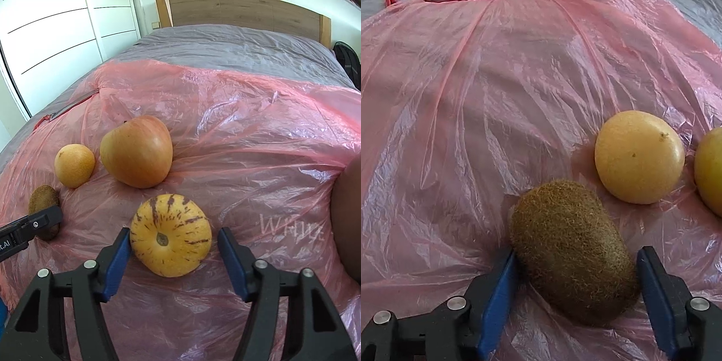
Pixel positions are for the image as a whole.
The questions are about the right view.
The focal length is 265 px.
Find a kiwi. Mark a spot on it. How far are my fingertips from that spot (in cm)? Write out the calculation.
Where the fingertips would meet: at (574, 253), depth ~ 13.1 cm
Kiwi: at (573, 251), depth ~ 9.5 cm
Forward = object depth - fingertip depth = 9.5 - 13.1 = -3.6 cm
Right of the fingertips ~ -0.1 cm
Down from the fingertips ~ -1.0 cm
Distance = sqrt(forward**2 + right**2 + down**2) = sqrt((-3.6)**2 + (-0.1)**2 + (-1.0)**2) = 3.7 cm
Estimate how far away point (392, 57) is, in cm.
12.6
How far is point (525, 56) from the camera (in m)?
0.16
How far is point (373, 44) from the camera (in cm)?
12.7
